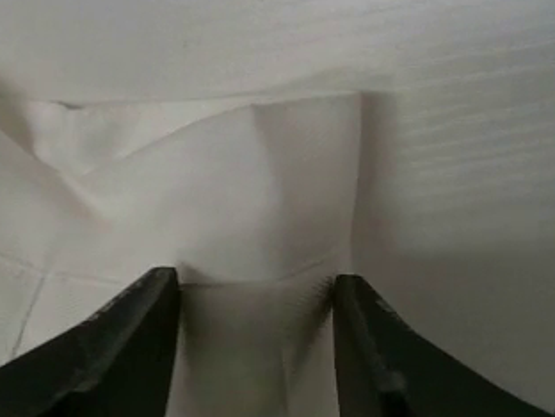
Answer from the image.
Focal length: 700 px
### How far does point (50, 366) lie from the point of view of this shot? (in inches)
3.7 inches

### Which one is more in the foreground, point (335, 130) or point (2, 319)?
point (335, 130)

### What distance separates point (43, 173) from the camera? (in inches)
6.8 inches

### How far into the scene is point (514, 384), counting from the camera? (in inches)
6.4 inches

